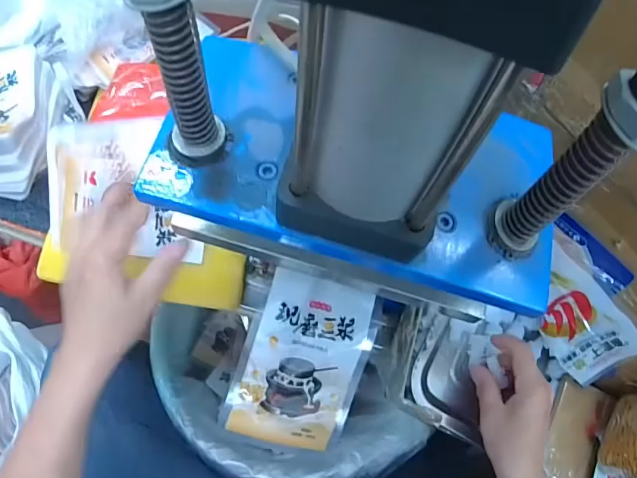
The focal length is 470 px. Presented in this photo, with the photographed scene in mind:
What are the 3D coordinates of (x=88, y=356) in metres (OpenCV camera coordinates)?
(-0.154, 0.083, 0.286)

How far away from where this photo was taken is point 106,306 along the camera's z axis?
11.60 inches

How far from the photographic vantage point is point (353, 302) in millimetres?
404

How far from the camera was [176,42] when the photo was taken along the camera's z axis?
0.169 m

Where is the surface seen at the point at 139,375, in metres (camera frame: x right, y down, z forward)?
(-0.208, 0.165, 0.512)

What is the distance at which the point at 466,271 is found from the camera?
0.237 metres

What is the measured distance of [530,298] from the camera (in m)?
0.236

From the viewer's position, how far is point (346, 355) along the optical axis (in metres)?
0.395

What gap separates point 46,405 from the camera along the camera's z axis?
0.270m

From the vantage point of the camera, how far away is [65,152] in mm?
413

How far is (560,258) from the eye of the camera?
0.349 m
